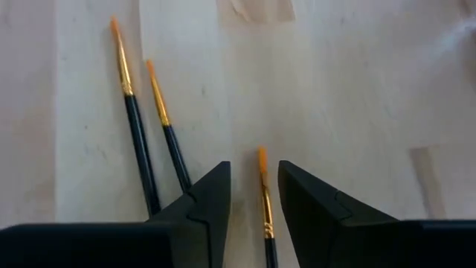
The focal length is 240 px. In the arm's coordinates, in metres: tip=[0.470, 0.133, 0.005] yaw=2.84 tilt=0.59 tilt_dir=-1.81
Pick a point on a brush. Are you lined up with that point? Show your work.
Brush: pixel (264, 201)
Going straight down, the gripper lands at: (259, 174)
Error right in the image ≈ 0.002 m
Error up in the image ≈ -0.013 m
Image right, in the arm's axes = (cos(yaw), sin(yaw)) = (cos(2.84), sin(2.84)) = (-0.955, 0.297)
Image up, in the arm's axes = (-sin(yaw), cos(yaw)) = (-0.297, -0.955)
Move = error right · image right + error up · image up = 0.002 · (-0.955, 0.297) + (-0.013) · (-0.297, -0.955) = (0.002, 0.013) m
Goal = tip + move = (0.470, 0.133) + (0.002, 0.013) = (0.472, 0.146) m
Length of the move = √(0.002² + 0.013²) = 0.013 m
Lined up (within 0.02 m)? 0.013 < 0.02, so yes
